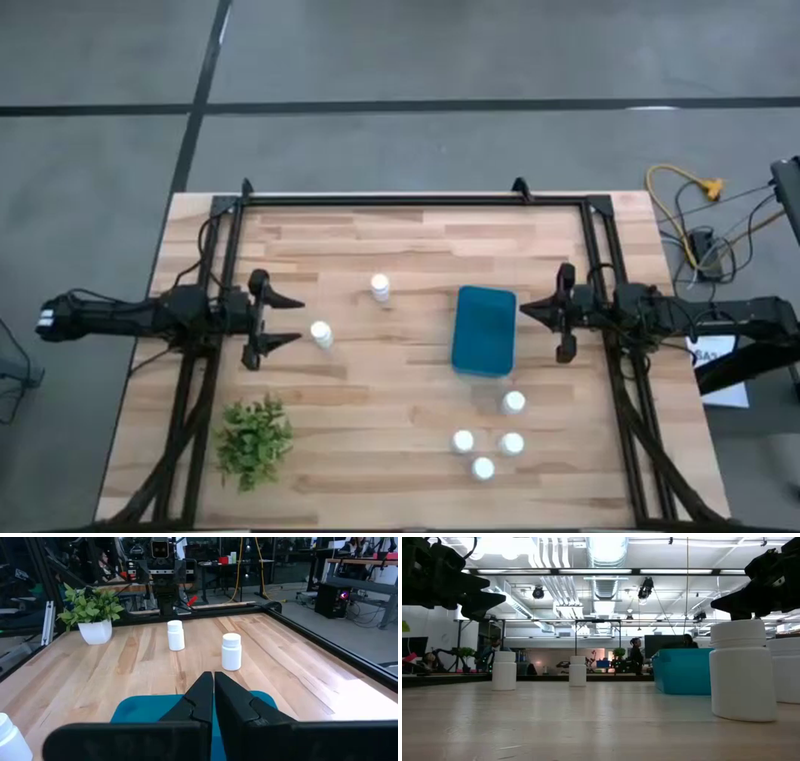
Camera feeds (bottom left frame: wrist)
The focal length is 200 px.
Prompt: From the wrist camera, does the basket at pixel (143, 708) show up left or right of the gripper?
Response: left

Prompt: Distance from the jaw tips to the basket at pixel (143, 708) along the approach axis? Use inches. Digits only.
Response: 4.5

